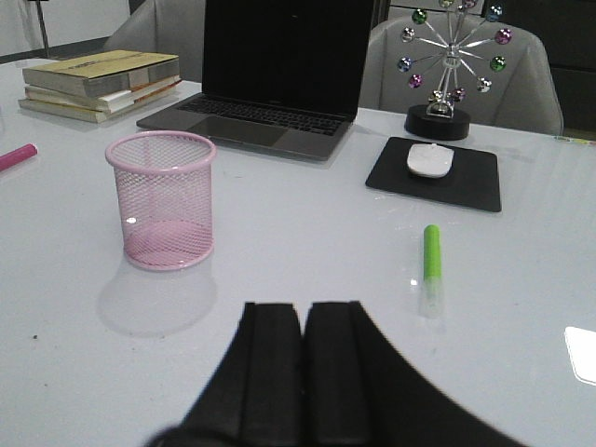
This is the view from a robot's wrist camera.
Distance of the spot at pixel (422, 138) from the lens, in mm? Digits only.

752

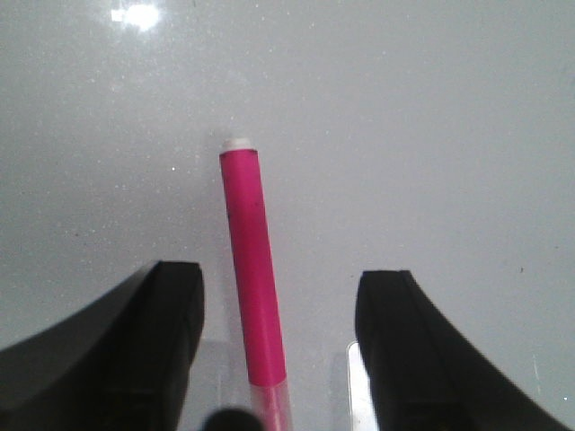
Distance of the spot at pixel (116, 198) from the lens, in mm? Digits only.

180

